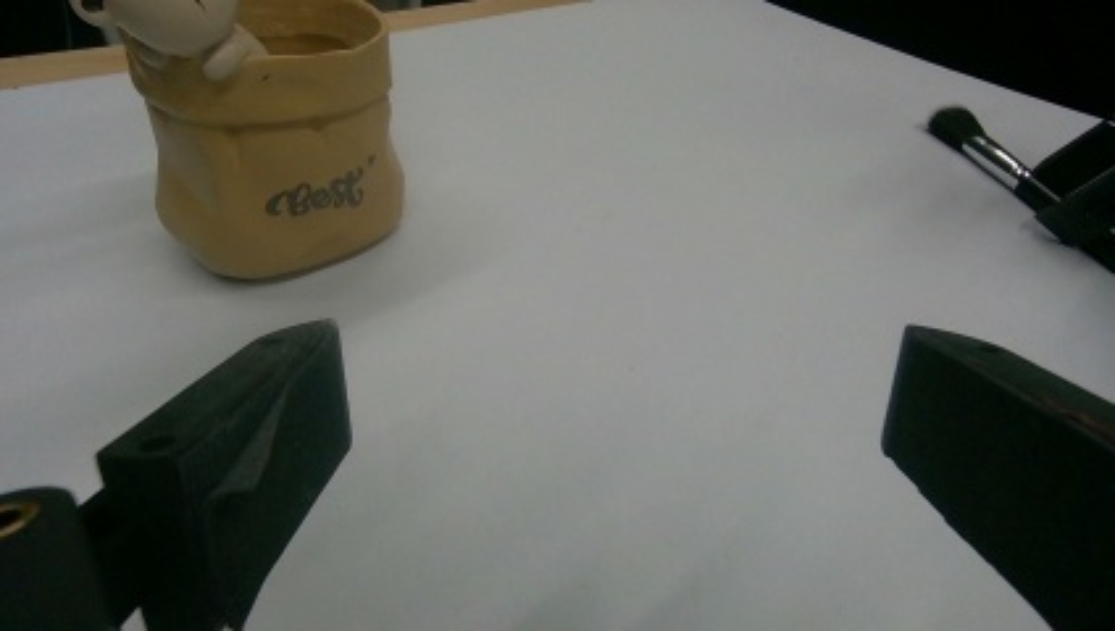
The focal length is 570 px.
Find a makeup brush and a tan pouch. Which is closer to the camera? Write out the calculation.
Makeup brush: pixel (953, 124), depth ~ 36.8 cm
Tan pouch: pixel (280, 172), depth ~ 17.8 cm
Compare the depths: 17.8 < 36.8
Closer to the camera: tan pouch
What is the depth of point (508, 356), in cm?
19.3
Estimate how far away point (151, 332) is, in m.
0.181
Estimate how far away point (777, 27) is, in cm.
51.7
